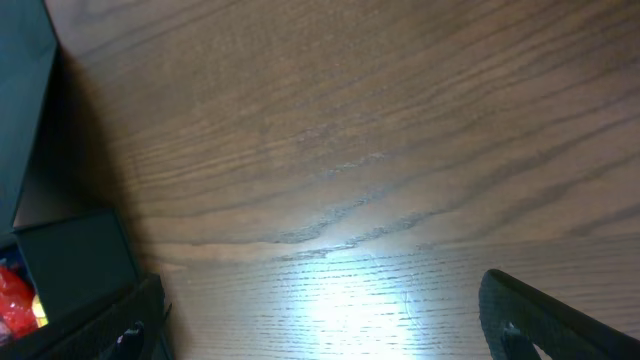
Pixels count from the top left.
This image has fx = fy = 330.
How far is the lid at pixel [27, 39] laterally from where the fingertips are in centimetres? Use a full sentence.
The lateral offset of the lid at pixel [27, 39] from the gripper fingertips is 29.3 centimetres to the left.
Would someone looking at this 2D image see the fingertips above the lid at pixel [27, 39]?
No.
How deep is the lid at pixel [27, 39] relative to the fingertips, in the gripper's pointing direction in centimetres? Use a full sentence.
The forward offset of the lid at pixel [27, 39] from the gripper's fingertips along the gripper's pointing direction is 27.8 centimetres.
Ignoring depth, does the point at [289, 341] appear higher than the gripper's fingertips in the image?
No.
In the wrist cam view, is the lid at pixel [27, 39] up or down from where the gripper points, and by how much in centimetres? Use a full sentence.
In the gripper's frame, the lid at pixel [27, 39]'s up/down displacement from the approach line is 6.4 centimetres up.
